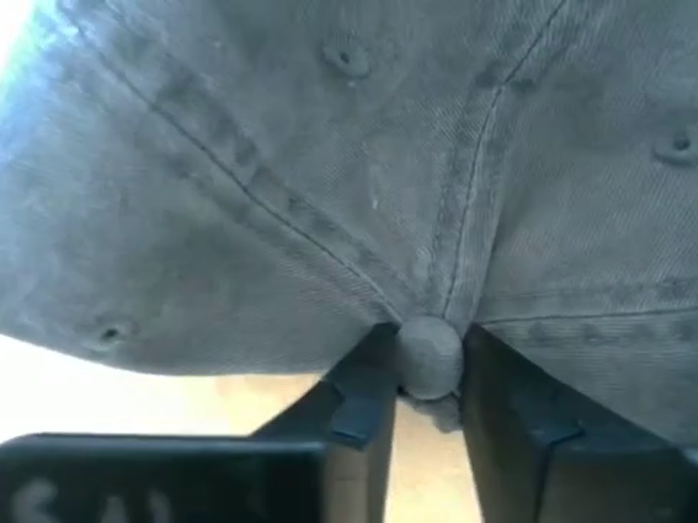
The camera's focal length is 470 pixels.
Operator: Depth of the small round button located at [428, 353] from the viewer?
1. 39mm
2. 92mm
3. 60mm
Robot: 2
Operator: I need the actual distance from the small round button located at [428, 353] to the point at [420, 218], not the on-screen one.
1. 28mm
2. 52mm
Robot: 1
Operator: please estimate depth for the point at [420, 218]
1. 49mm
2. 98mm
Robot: 2
